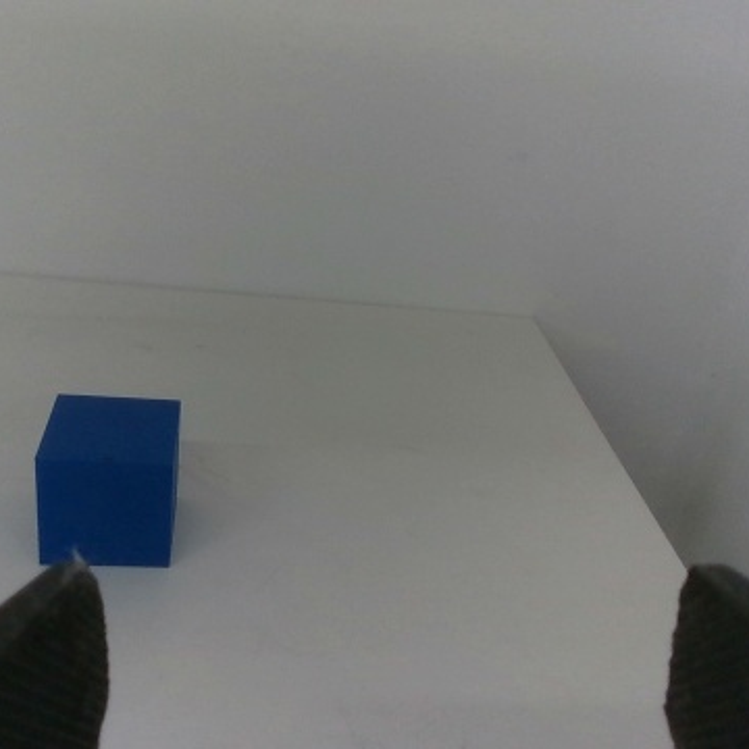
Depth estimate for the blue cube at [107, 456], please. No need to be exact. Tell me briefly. Approximately 36 cm.
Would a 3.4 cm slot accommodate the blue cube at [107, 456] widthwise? no
